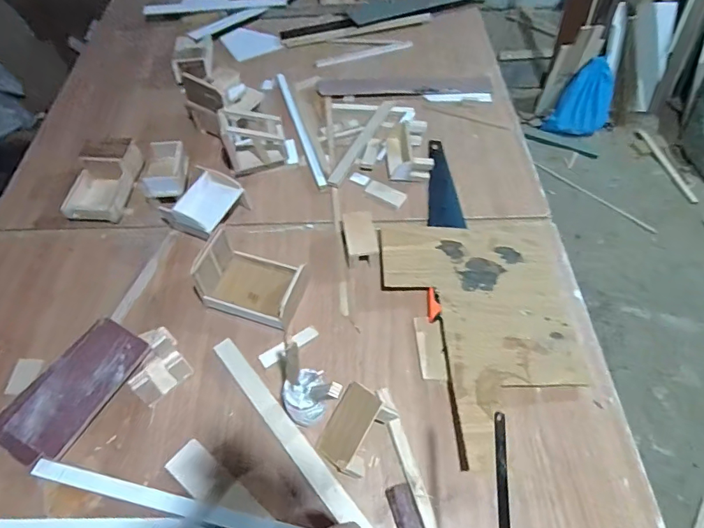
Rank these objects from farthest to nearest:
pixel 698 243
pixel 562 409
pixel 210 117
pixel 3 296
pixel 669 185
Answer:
pixel 669 185 > pixel 698 243 > pixel 210 117 > pixel 3 296 > pixel 562 409

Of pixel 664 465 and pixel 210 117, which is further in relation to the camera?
pixel 664 465

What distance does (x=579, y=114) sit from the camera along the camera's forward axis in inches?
83.76

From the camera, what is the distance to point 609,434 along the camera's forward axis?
70.7 centimetres

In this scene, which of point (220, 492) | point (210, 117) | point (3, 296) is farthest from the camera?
point (210, 117)

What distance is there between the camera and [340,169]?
1.029 meters

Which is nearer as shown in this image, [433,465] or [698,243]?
[433,465]

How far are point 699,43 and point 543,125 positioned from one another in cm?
74.7

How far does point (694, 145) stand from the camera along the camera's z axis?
198.7cm

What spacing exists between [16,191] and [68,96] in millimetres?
374

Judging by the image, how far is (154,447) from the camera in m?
0.701

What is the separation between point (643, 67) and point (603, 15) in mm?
316

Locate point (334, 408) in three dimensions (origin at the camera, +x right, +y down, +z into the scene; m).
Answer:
(-0.028, 0.233, 0.723)

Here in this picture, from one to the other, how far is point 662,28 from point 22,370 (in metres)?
2.747

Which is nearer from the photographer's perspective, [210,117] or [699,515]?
[210,117]

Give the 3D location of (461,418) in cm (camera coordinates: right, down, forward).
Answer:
(16.8, 23.6, 68.4)

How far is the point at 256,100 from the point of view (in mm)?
1096

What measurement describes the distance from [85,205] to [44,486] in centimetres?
53.3

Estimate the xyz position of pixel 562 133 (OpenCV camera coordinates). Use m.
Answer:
(1.030, -0.636, 2.201)

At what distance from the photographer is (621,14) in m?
2.132

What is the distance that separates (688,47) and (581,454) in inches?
89.47

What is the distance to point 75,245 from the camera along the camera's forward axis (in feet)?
2.980

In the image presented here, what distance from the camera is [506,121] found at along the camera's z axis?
1121 mm
